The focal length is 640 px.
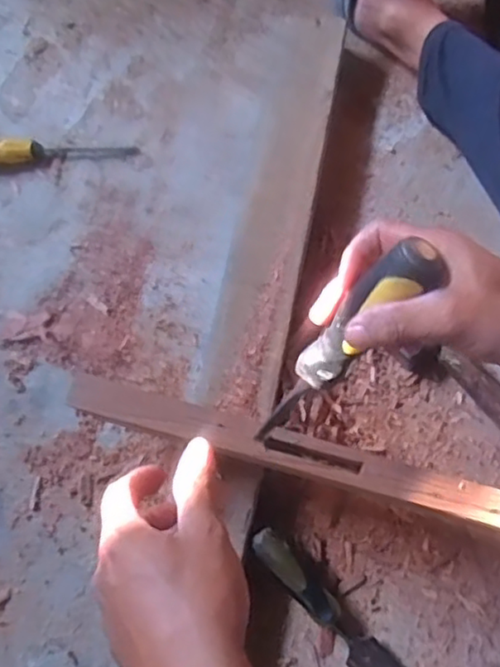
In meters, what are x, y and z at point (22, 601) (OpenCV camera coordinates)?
(-0.232, 0.275, 0.667)

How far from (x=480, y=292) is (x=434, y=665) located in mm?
455

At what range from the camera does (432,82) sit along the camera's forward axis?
0.70m

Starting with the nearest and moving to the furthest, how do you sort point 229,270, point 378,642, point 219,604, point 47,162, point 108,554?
point 219,604
point 108,554
point 378,642
point 229,270
point 47,162

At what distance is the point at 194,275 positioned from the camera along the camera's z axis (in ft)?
2.47

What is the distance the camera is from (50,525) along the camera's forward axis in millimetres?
685

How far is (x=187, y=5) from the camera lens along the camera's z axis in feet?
2.82

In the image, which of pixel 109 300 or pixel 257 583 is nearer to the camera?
pixel 257 583

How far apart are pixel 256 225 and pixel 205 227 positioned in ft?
0.27

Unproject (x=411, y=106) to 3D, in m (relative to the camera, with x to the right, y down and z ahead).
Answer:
(0.202, -0.283, 0.784)

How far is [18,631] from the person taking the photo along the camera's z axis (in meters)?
0.66

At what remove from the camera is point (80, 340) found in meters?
0.73

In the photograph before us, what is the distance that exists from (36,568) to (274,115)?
22.94 inches

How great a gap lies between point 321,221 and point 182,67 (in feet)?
0.95

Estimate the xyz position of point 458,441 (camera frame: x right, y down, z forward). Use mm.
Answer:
(225, 116, 673)

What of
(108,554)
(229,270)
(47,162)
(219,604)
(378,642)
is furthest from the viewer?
(47,162)

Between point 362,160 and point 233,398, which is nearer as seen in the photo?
point 233,398

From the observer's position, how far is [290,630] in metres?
0.64

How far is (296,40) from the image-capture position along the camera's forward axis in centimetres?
79.0

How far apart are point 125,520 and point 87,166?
1.851ft

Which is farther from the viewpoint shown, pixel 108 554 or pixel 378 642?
pixel 378 642

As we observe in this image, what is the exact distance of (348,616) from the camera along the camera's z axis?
2.055 ft

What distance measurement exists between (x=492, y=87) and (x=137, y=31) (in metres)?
0.47
